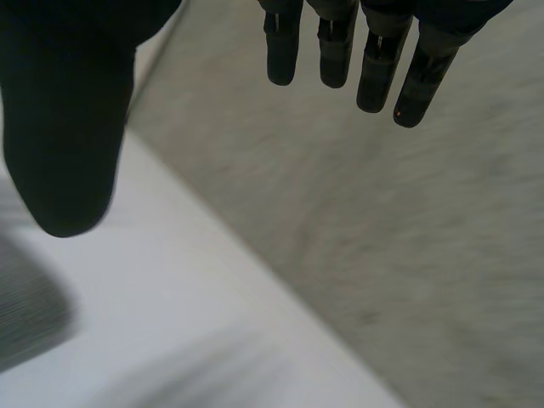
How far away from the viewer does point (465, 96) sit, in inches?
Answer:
21.1 inches
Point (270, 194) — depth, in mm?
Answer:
693 millimetres
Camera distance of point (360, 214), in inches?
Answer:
23.8 inches
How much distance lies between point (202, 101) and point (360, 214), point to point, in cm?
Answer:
45.3 centimetres
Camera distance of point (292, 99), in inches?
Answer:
26.8 inches
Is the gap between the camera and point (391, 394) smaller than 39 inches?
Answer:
yes
